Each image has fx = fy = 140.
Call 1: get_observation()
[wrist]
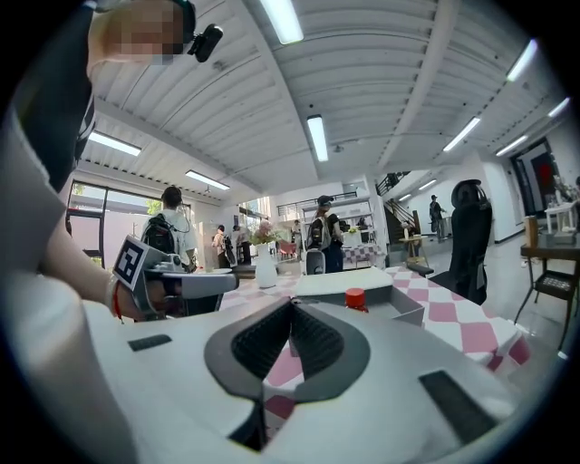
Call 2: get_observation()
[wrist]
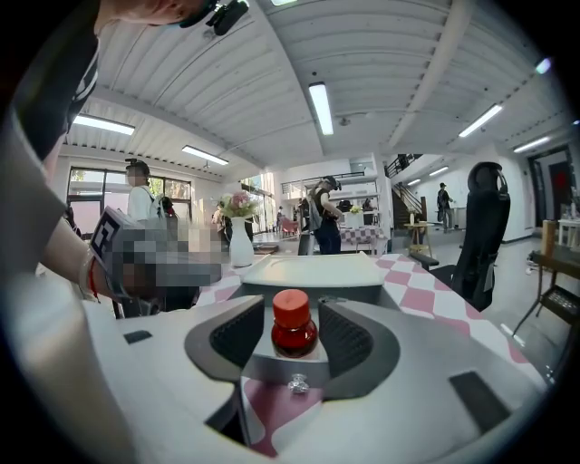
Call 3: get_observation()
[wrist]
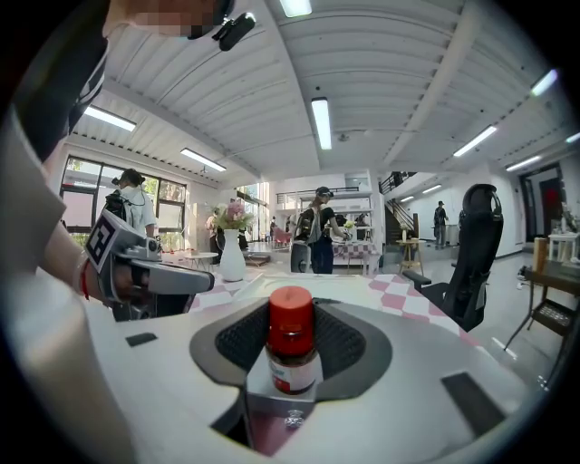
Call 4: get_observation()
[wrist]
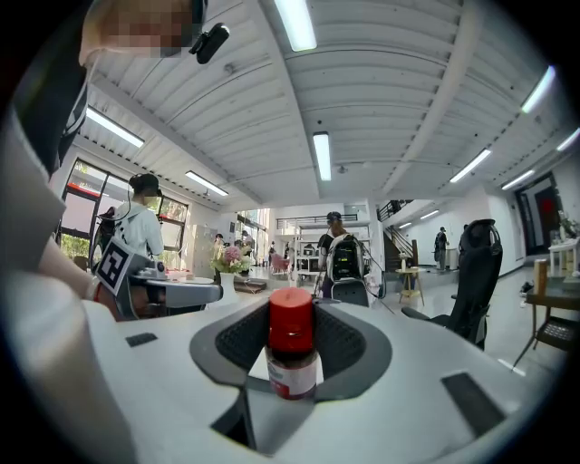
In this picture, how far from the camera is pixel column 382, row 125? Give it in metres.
1.57
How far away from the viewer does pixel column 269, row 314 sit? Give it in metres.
0.09
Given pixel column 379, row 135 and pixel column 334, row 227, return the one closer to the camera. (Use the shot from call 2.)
pixel column 334, row 227
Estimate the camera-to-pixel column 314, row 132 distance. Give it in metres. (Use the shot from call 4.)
1.59
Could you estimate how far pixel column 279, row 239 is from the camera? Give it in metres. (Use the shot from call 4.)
5.55
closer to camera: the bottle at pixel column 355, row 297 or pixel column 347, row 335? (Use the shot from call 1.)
pixel column 347, row 335
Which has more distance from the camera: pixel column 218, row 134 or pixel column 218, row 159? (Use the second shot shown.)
pixel column 218, row 159
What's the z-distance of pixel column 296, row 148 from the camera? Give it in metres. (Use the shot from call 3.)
3.00
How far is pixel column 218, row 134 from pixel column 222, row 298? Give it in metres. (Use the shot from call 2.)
3.34
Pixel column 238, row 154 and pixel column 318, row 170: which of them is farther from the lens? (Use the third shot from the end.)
pixel column 318, row 170
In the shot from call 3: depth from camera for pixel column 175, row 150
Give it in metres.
2.48
